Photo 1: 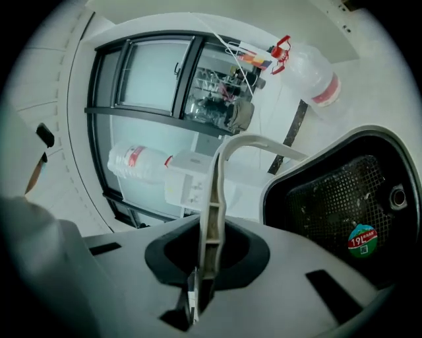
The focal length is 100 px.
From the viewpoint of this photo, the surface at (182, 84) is 740 mm away.
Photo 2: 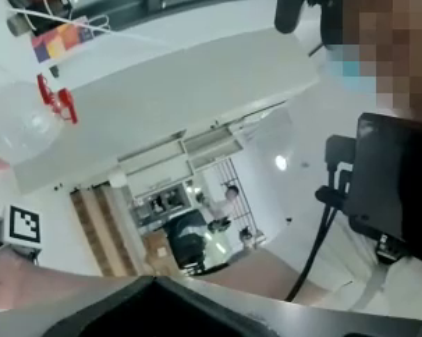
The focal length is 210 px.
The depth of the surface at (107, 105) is 925 mm.
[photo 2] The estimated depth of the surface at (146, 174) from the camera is 1196 mm.
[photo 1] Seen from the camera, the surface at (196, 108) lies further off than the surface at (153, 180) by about 327 mm.
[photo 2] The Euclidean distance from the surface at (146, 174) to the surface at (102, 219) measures 760 mm.
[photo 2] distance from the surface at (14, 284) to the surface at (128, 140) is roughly 846 mm
